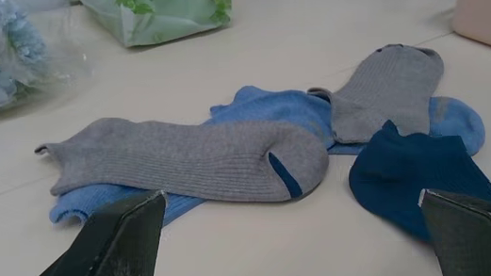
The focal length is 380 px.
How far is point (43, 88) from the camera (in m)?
0.35
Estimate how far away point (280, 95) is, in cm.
32.4
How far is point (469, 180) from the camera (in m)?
0.24
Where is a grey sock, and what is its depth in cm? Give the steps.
Location: (240, 161)
Opposite edges: (53, 157), (327, 162)
Span in the image = √((327 - 53)² + (162 - 157)²) = 274 px
True span ≈ 19.5 cm
Distance from the camera = focal length · true span / span in the image = 380 · 19.5 / 274 = 27.0 cm
